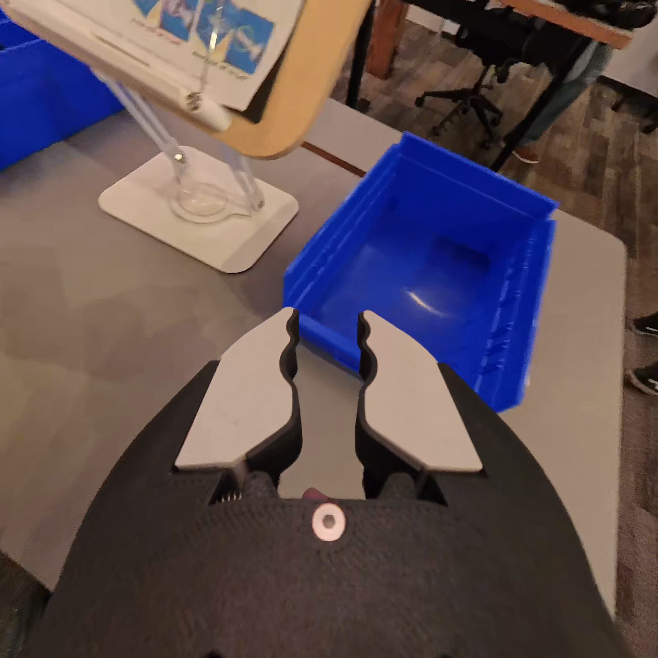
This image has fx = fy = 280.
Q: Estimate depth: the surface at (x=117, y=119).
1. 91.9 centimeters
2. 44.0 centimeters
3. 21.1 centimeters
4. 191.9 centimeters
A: 2.
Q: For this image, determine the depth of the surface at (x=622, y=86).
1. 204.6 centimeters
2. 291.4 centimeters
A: 2.
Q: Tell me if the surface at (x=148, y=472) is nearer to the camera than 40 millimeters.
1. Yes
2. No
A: 2.
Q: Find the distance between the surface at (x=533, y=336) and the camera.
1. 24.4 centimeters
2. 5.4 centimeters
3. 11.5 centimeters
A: 1.
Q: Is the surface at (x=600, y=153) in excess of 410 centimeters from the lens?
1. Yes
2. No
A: 2.
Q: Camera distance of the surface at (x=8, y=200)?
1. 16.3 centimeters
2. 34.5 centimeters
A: 2.
